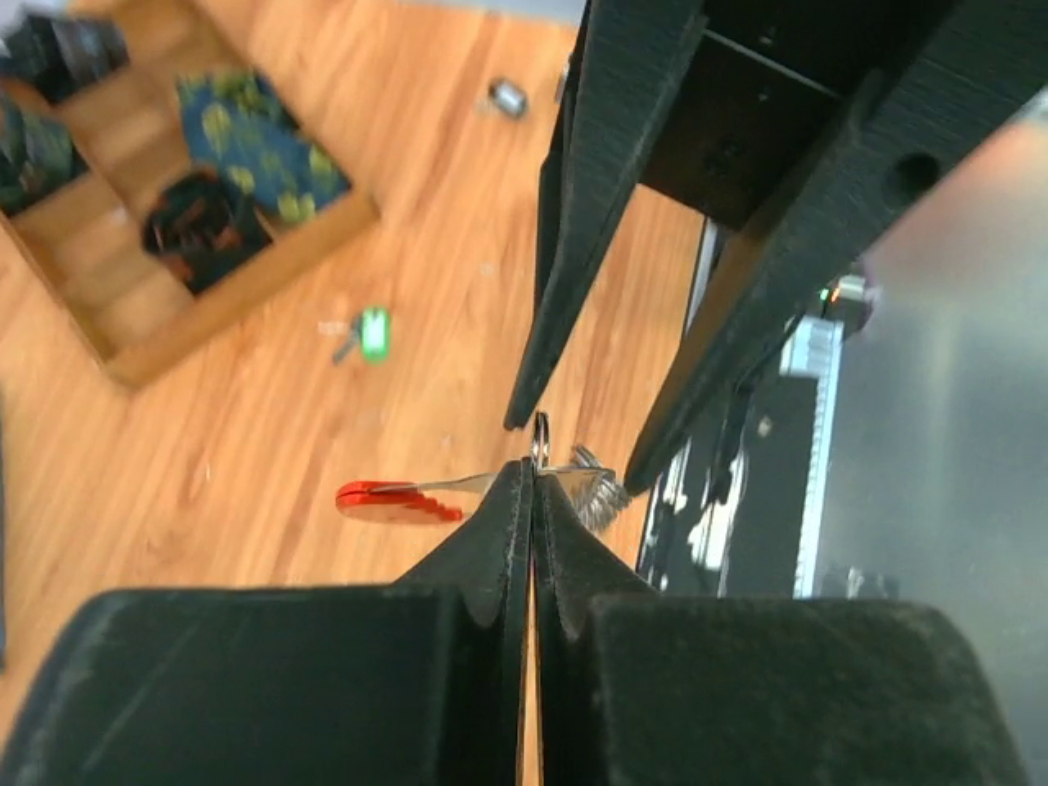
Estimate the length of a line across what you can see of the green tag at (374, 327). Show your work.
Physical size ≈ 4.8 cm
Edge pixels: (374, 308), (374, 362)
Size in pixels = 362 - 308 = 54 px
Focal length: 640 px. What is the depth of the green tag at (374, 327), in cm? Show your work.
Depth = focal length * physical size / size in pixels = 640 * 4.8 / 54 = 56.9 cm
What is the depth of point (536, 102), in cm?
62.4
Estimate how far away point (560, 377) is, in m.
0.537
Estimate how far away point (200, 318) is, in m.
0.525
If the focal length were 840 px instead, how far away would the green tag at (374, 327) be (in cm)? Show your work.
Depth = focal length * physical size / size in pixels = 840 * 4.8 / 54 = 74.7 cm
